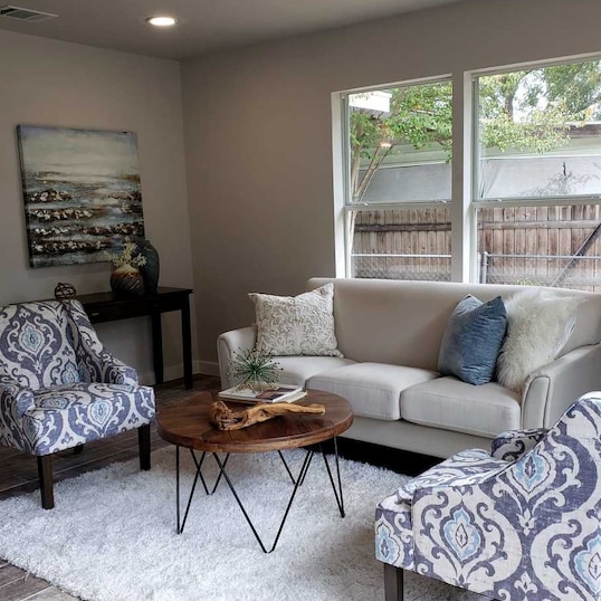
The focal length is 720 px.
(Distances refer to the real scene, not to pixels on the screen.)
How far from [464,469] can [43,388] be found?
2303mm

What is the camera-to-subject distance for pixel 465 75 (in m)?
4.23

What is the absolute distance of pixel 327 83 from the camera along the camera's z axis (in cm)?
482

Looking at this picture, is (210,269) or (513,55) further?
(210,269)

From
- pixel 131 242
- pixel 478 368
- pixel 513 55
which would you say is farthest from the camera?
pixel 131 242

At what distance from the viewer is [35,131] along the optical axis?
4.76m

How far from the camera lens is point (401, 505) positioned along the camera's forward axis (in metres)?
2.05

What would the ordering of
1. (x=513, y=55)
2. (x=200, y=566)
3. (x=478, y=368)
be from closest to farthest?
(x=200, y=566), (x=478, y=368), (x=513, y=55)

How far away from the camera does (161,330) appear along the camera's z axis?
18.3 feet

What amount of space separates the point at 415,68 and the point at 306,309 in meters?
1.64

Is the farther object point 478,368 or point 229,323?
point 229,323

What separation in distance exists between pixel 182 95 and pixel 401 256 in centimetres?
225

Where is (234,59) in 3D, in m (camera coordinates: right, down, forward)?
(-0.48, -1.76, 5.28)

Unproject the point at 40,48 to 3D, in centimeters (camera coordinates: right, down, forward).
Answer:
(-171, -166, 479)

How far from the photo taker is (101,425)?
3369 millimetres

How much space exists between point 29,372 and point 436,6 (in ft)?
10.0

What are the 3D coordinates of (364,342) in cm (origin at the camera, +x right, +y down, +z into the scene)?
(37, 24, 411)

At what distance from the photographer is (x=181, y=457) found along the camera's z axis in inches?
152

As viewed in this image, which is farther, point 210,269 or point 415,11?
point 210,269

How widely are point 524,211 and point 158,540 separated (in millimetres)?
2763

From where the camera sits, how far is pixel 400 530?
2031 mm

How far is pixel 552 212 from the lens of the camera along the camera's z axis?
4.13 m

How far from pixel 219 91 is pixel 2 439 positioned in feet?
10.2
